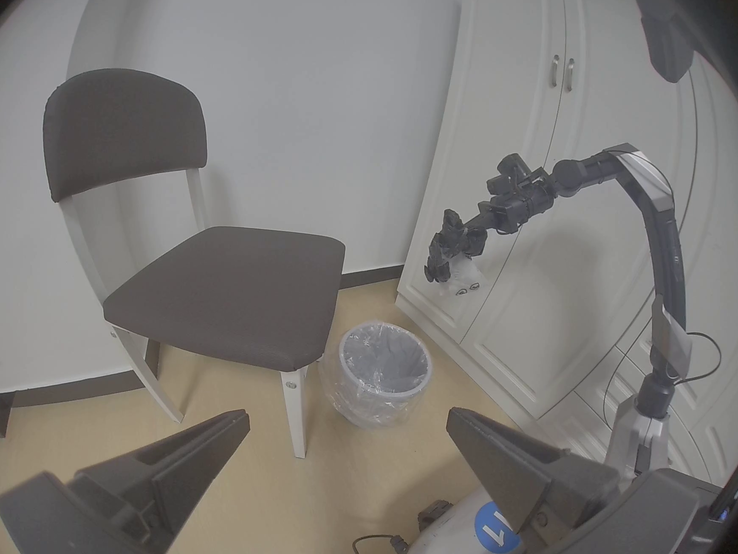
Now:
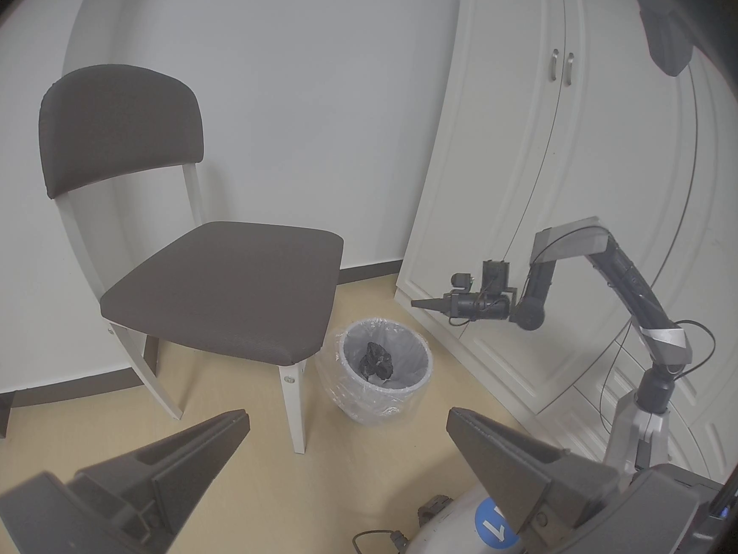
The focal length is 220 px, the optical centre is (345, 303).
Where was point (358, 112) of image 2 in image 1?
[359, 119]
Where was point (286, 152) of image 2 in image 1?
[288, 157]
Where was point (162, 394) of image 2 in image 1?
[163, 397]
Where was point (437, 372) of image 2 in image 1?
[437, 376]
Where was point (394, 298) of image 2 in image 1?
[395, 303]
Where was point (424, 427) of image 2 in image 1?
[425, 432]
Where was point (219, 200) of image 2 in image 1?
[221, 205]
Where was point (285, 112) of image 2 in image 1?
[287, 118]
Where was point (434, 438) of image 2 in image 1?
[435, 443]
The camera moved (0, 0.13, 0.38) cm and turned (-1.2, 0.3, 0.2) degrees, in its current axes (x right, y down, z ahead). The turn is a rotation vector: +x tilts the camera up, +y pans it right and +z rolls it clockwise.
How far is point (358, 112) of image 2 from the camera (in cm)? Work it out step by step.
Match in image 1: (359, 119)
Lens distortion: too large to triangulate
Depth by eye ~ 66.2 cm
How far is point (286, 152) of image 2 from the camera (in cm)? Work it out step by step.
Match in image 1: (288, 157)
Lens distortion: too large to triangulate
Depth by eye ~ 64.6 cm
